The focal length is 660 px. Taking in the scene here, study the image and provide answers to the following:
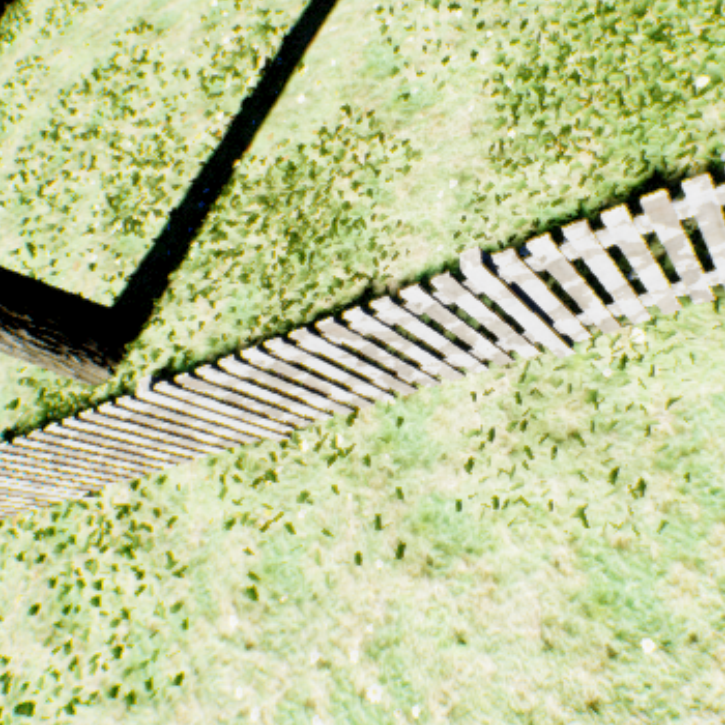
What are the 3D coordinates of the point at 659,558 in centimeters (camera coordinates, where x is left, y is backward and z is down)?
(-170, -365, 111)

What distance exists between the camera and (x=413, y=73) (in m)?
6.34

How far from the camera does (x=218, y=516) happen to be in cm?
593

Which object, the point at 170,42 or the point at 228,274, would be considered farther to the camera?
the point at 170,42

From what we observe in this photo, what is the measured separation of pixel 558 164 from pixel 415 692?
386 centimetres

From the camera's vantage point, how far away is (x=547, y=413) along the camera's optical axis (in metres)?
4.35

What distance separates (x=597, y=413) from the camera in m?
4.14

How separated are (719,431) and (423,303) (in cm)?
188

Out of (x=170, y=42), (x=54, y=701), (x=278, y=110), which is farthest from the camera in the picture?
(x=170, y=42)

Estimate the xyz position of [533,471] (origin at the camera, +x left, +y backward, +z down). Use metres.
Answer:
(-1.14, -4.29, 0.70)

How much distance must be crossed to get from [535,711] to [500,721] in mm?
234

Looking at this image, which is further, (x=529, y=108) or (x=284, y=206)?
(x=284, y=206)

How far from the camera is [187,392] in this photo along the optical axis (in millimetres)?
4724

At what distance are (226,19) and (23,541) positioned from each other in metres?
6.80

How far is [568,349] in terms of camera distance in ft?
14.1

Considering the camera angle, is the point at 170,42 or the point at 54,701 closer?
the point at 54,701

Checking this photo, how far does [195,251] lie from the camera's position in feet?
24.6

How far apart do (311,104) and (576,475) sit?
198 inches

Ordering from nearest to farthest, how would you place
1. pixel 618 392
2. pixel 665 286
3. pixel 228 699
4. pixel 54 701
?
pixel 665 286 → pixel 618 392 → pixel 228 699 → pixel 54 701

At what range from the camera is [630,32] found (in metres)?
4.86

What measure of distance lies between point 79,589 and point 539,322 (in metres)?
5.04

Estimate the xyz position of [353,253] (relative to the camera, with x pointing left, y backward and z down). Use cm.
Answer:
(5, -600, -100)

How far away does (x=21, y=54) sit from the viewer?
1327 cm
